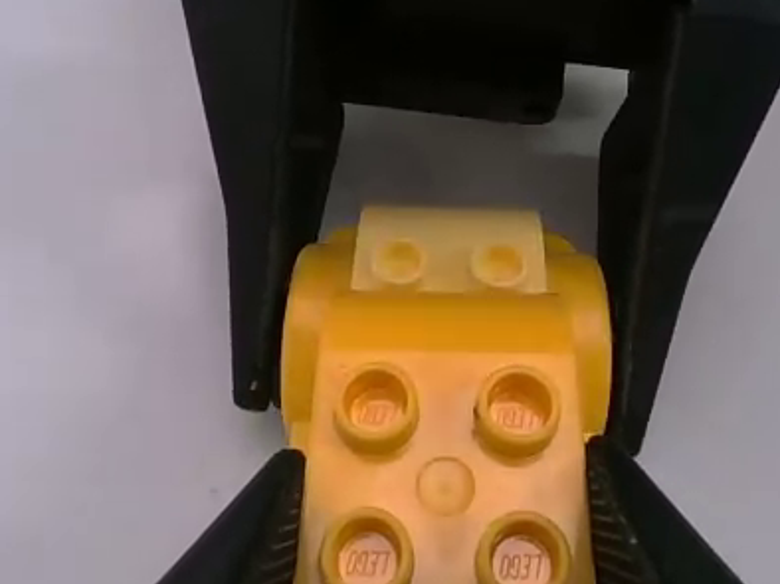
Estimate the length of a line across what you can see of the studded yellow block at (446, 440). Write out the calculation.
Actual size ≈ 3.7 cm
Edges: (290, 440), (586, 440)
Size in the image = 586 - 290 = 296 px
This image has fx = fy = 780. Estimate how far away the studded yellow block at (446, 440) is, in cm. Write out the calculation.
Depth = focal length * actual size / size in the image = 780 * 3.7 / 296 = 9.8 cm
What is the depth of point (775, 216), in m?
0.186
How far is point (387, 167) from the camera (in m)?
0.191
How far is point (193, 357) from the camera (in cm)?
15.8
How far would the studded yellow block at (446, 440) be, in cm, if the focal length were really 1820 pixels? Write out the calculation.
Depth = focal length * actual size / size in the image = 1820 * 3.7 / 296 = 22.8 cm
